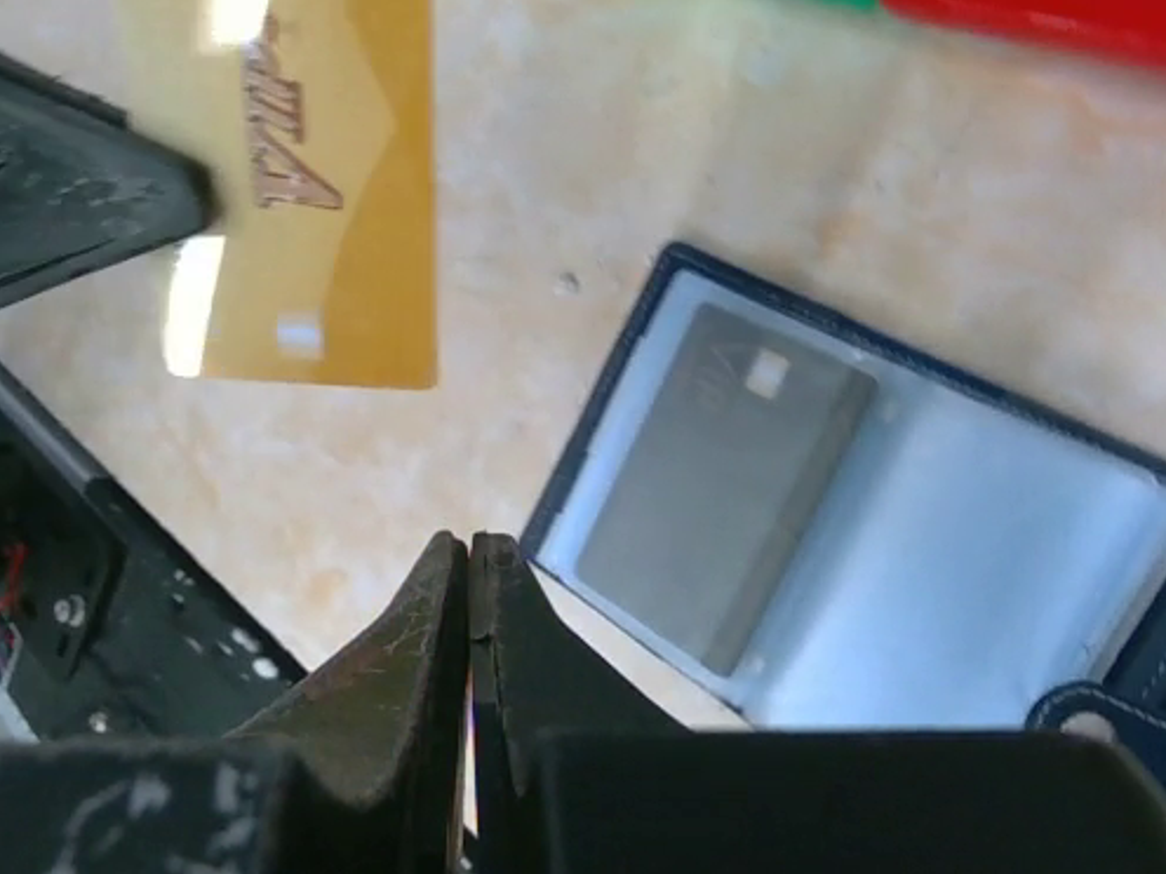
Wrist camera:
Width-wise, the grey credit card at (755, 409) comes in at 52 mm.
Based on the photo, the length of the grey credit card at (755, 409) is estimated at 83 mm.
